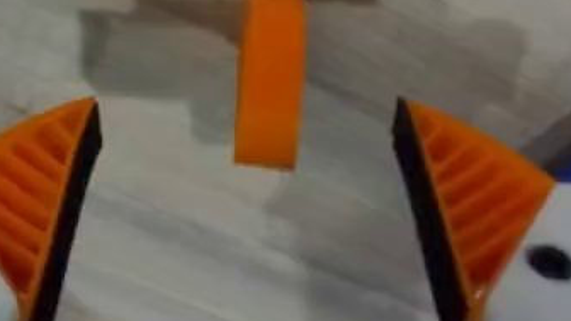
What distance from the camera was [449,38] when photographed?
27.1cm

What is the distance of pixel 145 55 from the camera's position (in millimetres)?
266

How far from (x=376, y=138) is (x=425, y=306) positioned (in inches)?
4.46

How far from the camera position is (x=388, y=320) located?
0.360 m

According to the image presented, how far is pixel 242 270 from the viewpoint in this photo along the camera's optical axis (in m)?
0.335

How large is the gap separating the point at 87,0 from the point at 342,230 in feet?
0.551

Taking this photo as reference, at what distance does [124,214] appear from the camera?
0.311 metres

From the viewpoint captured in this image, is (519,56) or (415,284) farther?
(415,284)

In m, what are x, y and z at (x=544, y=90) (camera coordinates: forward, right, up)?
(0.288, 0.117, 0.032)

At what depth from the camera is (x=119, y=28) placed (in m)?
0.259

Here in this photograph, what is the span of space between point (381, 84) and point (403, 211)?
0.073 m

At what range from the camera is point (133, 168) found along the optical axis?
11.69 inches

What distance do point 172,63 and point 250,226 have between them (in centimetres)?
9.7

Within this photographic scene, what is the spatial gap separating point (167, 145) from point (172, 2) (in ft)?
0.230

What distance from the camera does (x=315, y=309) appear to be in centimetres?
35.3

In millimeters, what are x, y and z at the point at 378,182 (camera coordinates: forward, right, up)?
(309, 45, -10)

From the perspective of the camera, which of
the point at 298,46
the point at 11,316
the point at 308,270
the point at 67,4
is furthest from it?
the point at 308,270

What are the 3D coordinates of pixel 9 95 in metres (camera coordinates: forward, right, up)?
(0.272, -0.125, 0.029)

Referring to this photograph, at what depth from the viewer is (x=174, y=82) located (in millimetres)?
274

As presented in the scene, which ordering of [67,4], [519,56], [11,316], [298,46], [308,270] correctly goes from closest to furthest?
[11,316] → [298,46] → [67,4] → [519,56] → [308,270]

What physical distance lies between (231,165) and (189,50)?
0.205 feet

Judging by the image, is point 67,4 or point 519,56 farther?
point 519,56
